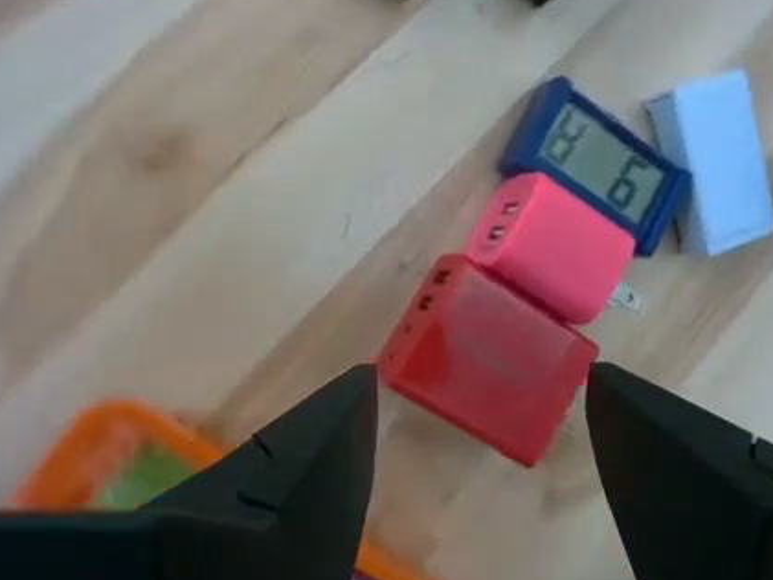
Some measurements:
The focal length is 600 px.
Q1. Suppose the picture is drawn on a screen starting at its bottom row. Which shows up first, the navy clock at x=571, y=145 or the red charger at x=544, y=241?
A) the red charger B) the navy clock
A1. A

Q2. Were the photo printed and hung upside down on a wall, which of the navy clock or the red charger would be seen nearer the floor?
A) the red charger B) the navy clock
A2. B

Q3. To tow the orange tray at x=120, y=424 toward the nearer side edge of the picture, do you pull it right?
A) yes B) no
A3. B

